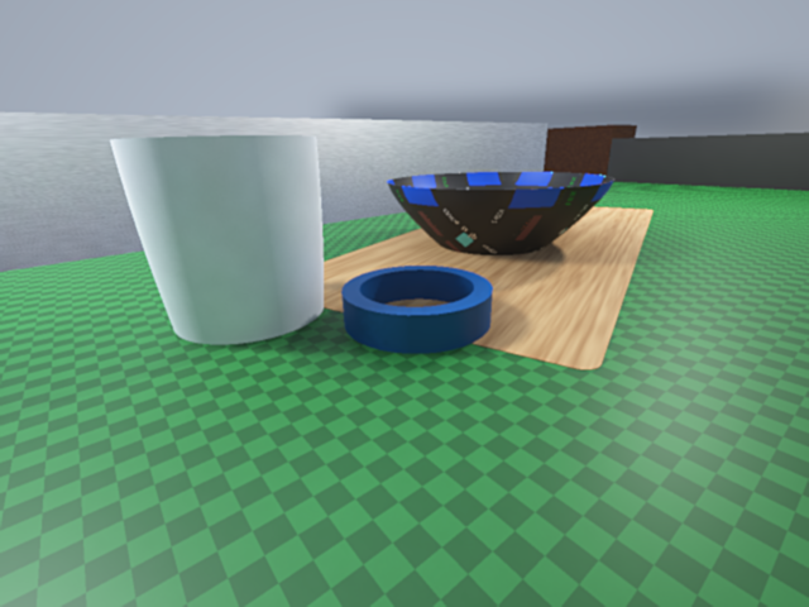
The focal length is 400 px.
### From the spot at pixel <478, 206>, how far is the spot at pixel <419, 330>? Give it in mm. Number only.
182

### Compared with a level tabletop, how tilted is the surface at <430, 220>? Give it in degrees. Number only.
50

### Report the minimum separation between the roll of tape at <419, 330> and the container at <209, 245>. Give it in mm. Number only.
19

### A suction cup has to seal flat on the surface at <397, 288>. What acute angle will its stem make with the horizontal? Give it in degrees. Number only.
0

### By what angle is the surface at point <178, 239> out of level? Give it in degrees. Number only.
87

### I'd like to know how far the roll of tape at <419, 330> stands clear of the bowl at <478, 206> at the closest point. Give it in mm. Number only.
87

